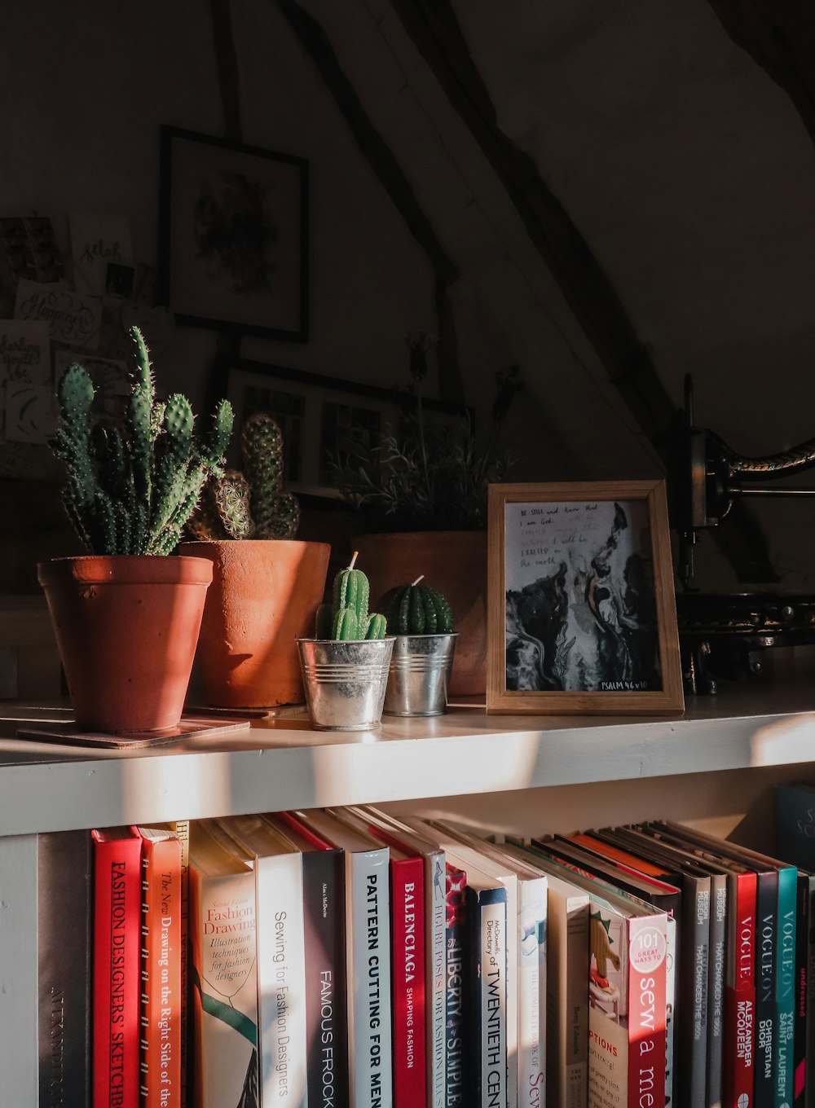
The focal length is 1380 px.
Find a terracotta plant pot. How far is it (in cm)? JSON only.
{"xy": [125, 636], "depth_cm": 104.3}
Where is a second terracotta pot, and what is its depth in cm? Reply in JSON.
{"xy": [257, 618], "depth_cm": 116.0}
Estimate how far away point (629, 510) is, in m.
1.242
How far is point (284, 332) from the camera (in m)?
1.442
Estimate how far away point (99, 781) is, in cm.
100.6
